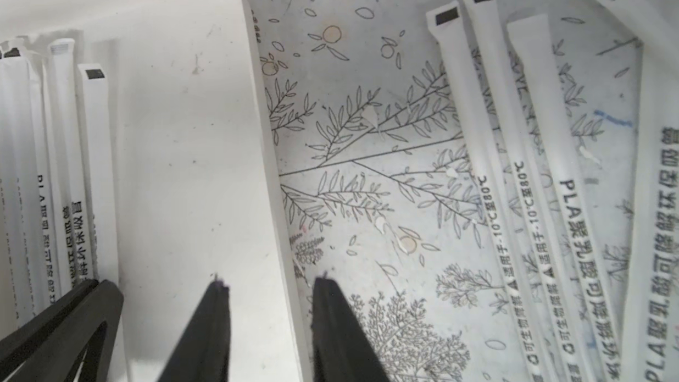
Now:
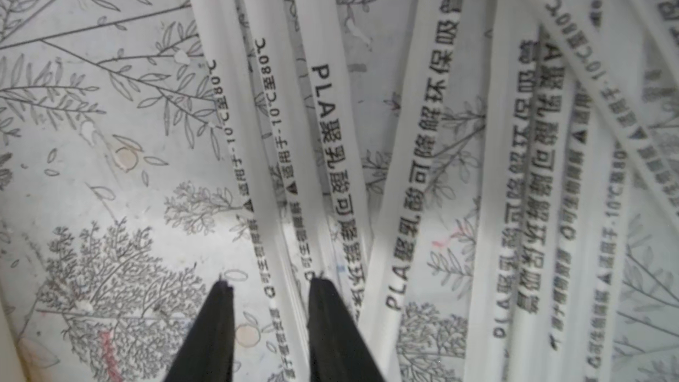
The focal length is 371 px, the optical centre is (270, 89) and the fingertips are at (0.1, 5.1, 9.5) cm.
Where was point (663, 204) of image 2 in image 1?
out of view
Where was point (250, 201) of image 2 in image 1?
[515, 281]
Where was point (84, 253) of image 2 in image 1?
[371, 317]
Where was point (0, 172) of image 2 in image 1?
[314, 251]
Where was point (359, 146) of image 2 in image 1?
[597, 241]
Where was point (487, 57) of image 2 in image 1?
out of view
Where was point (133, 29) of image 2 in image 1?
[416, 153]
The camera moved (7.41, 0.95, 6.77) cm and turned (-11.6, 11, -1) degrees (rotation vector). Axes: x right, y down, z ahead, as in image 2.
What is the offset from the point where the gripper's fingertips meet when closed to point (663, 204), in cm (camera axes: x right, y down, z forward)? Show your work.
In image 1: out of view, so can't triangulate
Estimated depth ≈ 10.7 cm
Right of the camera ≈ 11.4 cm
Down from the camera ≈ 3.1 cm
Offset = (right, down, depth) - fingertips = (11.4, 3.1, 10.7) - (0.1, 5.1, 9.5) = (11.3, -2.0, 1.2) cm
Would the fingertips close on that exact spot? no
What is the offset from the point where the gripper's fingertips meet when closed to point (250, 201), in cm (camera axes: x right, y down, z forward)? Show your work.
In image 1: (515, 281)
Lens distortion: small
Corrected for the turn = (515, 281) rotated by (11.6, -11, 1) degrees = (408, 184)
Shift in x = 408 - 250 = 158 px
Pixels from centre = 408 - 270 = 138 px
Depth = (focal length · move right - pixels from centre · move ahead) / shift = (371 · 7.41 - 138 · 6.77) / 158 = (2749.11 - 934.26) / 158 = 1814.85 / 158 = 11.5 cm
Right of the camera ≈ -0.6 cm
Down from the camera ≈ 3.2 cm
Offset = (right, down, depth) - fingertips = (-0.6, 3.2, 11.5) - (0.1, 5.1, 9.5) = (-0.7, -1.9, 2.0) cm
Would the fingertips close on that exact spot? no
